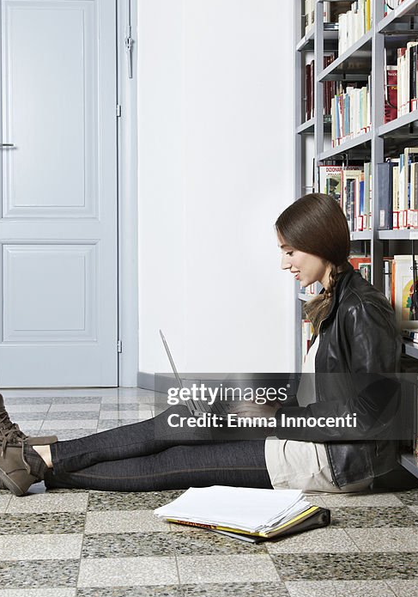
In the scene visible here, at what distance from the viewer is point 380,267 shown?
10.2 ft

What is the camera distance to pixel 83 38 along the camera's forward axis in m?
4.84

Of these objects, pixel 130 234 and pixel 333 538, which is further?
pixel 130 234

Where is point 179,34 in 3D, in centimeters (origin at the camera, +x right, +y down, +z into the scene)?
(-15, -134, 460)

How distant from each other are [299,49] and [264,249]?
98cm

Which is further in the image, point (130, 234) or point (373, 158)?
point (130, 234)

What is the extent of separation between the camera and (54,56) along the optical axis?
4832 millimetres

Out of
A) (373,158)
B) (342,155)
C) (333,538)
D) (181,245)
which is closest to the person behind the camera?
(333,538)

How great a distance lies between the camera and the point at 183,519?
2.44m

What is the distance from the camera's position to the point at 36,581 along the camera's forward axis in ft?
6.81

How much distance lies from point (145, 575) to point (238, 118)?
280cm

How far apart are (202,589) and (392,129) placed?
5.20 feet

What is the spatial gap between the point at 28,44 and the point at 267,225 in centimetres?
164

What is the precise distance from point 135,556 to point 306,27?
289 centimetres

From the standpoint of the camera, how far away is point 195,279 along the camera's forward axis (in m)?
4.46

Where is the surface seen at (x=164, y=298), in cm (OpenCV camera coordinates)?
(-23, 0, 478)

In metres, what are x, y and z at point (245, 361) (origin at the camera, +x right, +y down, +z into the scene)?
(0.18, 0.31, 4.48)

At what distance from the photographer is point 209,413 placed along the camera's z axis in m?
2.70

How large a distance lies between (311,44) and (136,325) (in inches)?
69.1

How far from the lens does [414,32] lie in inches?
117

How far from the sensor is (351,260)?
3.38m

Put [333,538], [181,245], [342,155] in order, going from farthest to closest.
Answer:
[181,245], [342,155], [333,538]

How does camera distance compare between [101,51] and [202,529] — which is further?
[101,51]
